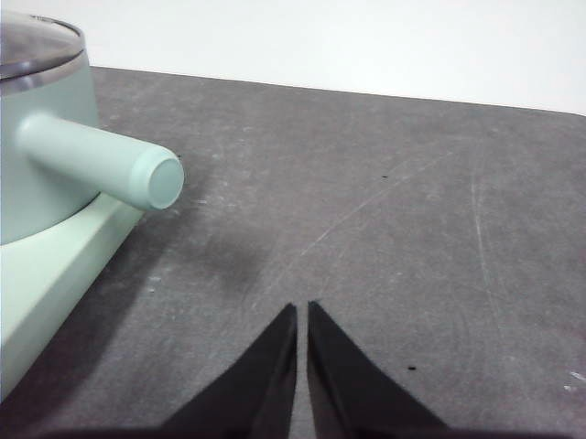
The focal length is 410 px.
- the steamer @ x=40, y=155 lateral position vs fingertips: Left by 13 cm.
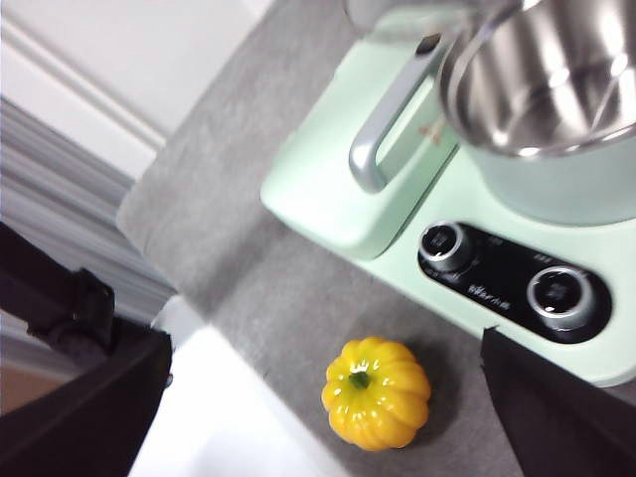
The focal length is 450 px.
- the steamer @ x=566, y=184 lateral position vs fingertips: Right by 13 cm.
